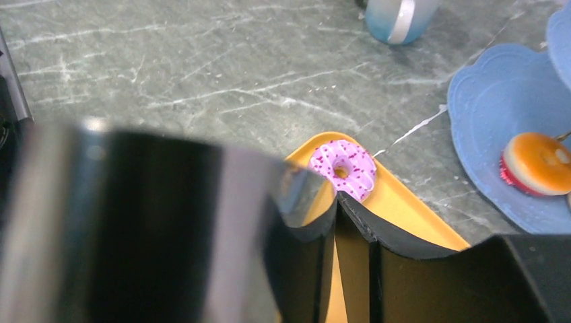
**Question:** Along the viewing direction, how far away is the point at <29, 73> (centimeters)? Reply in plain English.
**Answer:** In camera coordinates, the point at <29, 73> has a depth of 36.5 centimeters.

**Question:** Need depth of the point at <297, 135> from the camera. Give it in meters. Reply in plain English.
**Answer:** From the lens, the point at <297, 135> is about 0.333 meters away.

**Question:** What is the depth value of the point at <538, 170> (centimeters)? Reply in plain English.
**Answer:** The point at <538, 170> appears at a camera distance of 28.1 centimeters.

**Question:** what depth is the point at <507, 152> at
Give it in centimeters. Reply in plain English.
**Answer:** In this image, the depth of the point at <507, 152> is roughly 30.0 centimeters.

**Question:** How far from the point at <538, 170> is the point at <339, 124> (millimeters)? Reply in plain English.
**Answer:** Straight-line distance, the point at <339, 124> to the point at <538, 170>: 201 millimeters.

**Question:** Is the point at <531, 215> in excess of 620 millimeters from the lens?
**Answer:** No.

